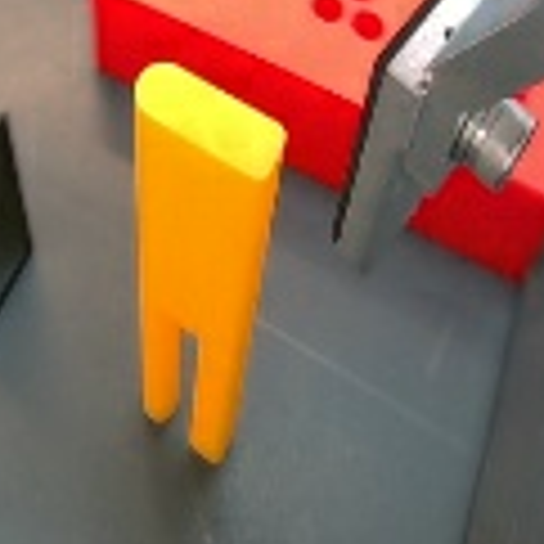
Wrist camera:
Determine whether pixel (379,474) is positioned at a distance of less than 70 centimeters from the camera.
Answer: Yes.
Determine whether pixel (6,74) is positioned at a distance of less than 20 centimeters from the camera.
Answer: No.
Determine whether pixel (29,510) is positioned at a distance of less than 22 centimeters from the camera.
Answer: No.
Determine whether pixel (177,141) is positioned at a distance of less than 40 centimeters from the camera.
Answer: Yes.
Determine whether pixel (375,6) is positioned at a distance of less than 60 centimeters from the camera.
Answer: Yes.
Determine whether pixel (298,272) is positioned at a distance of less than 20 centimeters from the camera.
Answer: No.
